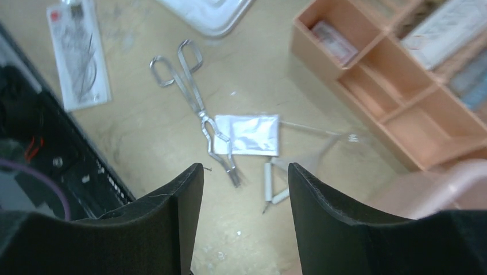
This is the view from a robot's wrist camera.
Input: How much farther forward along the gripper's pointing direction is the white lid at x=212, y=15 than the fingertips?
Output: 11.6 inches
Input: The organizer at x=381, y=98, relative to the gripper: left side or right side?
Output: right
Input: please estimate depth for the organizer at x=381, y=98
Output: 12.7 inches
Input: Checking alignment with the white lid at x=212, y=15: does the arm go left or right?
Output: left
